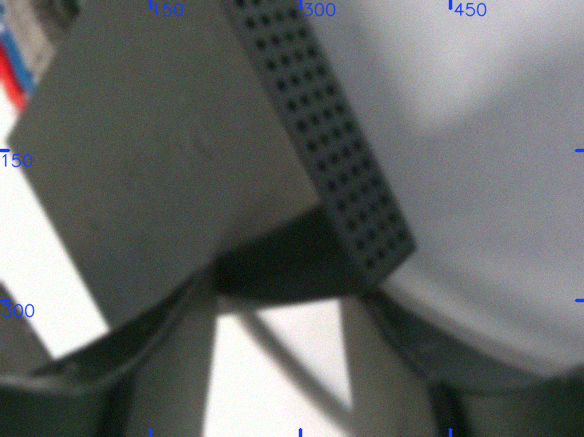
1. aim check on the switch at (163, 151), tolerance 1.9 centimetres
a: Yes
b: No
b
